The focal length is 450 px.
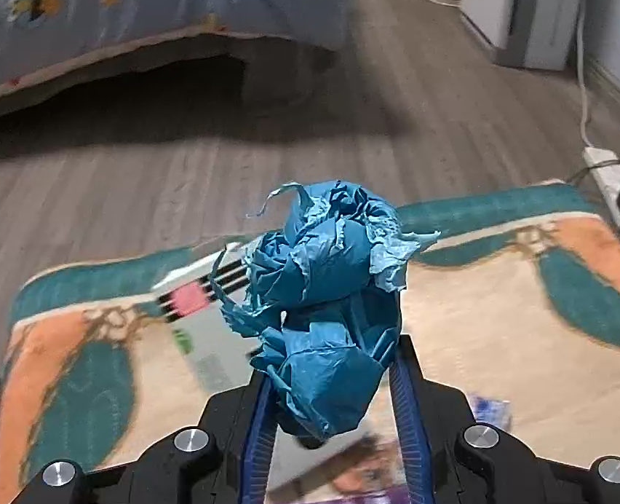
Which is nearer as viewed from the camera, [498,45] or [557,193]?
[557,193]

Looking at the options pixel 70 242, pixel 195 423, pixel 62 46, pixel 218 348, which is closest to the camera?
pixel 218 348

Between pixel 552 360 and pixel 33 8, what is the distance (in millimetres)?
1057

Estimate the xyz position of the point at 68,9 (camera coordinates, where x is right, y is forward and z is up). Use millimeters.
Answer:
(-503, 722, 489)

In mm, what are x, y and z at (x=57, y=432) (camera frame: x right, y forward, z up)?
(-170, 248, -121)

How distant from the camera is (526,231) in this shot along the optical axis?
328 mm

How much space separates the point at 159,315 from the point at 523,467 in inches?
10.93

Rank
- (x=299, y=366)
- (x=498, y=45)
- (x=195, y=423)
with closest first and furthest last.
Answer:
(x=299, y=366) < (x=195, y=423) < (x=498, y=45)

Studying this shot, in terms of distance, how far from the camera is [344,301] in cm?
10.8

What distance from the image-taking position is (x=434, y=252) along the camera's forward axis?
0.33 metres

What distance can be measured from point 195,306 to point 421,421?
169 mm

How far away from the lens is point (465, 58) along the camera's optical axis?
112.2cm

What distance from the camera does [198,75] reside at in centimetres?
108.1

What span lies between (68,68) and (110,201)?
1.137ft

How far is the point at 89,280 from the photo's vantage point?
32.3 centimetres

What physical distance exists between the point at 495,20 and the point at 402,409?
49.56 inches

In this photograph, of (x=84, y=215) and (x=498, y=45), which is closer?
(x=84, y=215)

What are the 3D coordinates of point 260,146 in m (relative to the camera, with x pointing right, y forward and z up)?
(-0.096, 0.850, 0.205)

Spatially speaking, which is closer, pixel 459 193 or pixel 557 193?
pixel 557 193

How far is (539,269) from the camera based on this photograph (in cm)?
30.9

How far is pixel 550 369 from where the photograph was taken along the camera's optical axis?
262mm

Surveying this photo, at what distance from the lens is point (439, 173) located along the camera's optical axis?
0.77m

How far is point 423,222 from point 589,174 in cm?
63.9
